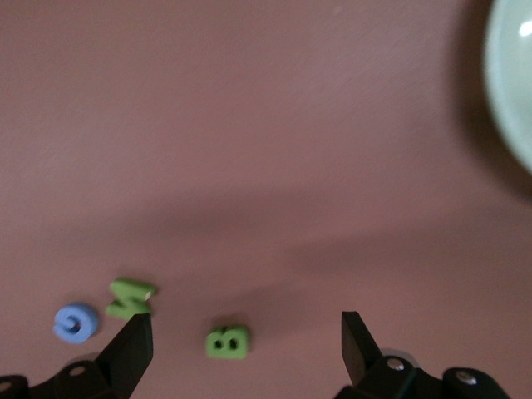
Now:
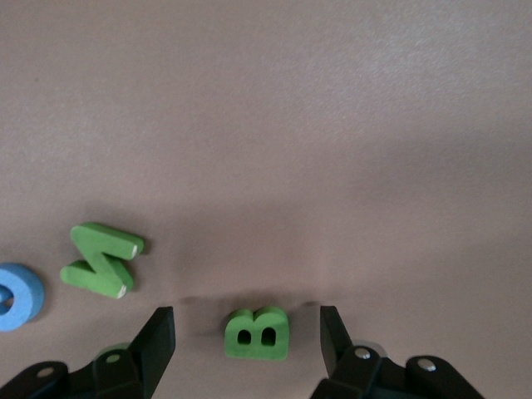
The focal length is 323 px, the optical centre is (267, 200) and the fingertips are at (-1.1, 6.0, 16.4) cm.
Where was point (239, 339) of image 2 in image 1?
[214, 346]
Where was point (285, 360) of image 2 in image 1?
[245, 358]
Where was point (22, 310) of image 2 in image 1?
[86, 330]
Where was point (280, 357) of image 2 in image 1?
[242, 356]
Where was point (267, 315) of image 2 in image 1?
[231, 331]
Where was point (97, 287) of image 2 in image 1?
[128, 317]
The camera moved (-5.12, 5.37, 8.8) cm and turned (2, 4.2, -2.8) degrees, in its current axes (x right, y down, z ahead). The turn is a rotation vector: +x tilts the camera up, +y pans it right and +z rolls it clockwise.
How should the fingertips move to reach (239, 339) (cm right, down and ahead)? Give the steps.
Match in image 1: (214, 346)
Lens distortion: small
With the camera's turn undone = (214, 346) rotated by (-2, -4.2, 2.8) degrees = (181, 359)
Shift in x = 181 - 239 = -58 px
Pixels from centre = 181 - 267 = -86 px
Depth = (focal length · move right - pixels from centre · move ahead) / shift = (323 · (-5.12) - (-86) · 8.8) / (-58) = (-1653.76 - (-756.8)) / (-58) = -896.96 / (-58) = 15.5 cm
Right of the camera = (x - centre x) · depth / focal length = (239 - 267) · 15.5 / 323 = -1.3 cm
Down from the camera = (y - centre y) · depth / focal length = (339 - 200) · 15.5 / 323 = 6.7 cm
Offset = (right, down, depth) - fingertips = (-1.3, 6.7, 15.5) - (-1.1, 6.0, 16.4) = (-0.2, 0.7, -0.9) cm
If I closed now, would that point be between the fingertips? yes
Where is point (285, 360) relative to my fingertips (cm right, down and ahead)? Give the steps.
Match in image 1: (245, 358)
Lens distortion: small
With the camera's turn undone = (245, 358) rotated by (-2, -4.2, 2.8) degrees = (212, 372)
Shift in x = 212 - 285 = -73 px
Pixels from centre = 212 - 267 = -55 px
Depth = (focal length · move right - pixels from centre · move ahead) / shift = (323 · (-5.12) - (-55) · 8.8) / (-73) = (-1653.76 - (-484)) / (-73) = -1169.76 / (-73) = 16.0 cm
Right of the camera = (x - centre x) · depth / focal length = (285 - 267) · 16.0 / 323 = 0.9 cm
Down from the camera = (y - centre y) · depth / focal length = (360 - 200) · 16.0 / 323 = 7.9 cm
Offset = (right, down, depth) - fingertips = (0.9, 7.9, 16.0) - (-1.1, 6.0, 16.4) = (2.0, 1.9, -0.4) cm
If I closed now, would that point be between the fingertips? no
